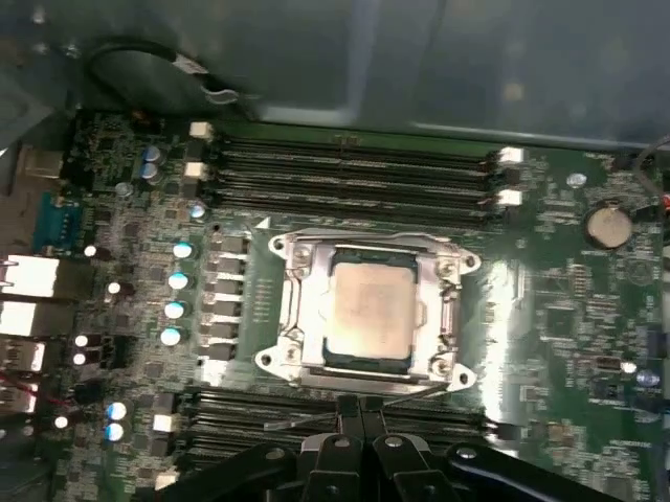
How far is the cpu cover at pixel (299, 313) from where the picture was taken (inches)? 7.7 inches
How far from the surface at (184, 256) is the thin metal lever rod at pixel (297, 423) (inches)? 3.7 inches
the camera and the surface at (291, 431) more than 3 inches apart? yes
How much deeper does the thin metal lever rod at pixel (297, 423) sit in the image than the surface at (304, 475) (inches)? 3.4 inches
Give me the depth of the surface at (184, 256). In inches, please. 7.7 inches
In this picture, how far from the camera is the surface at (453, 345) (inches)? 7.6 inches
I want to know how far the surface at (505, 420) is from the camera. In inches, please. 7.6 inches
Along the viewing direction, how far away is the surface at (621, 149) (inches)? 8.1 inches
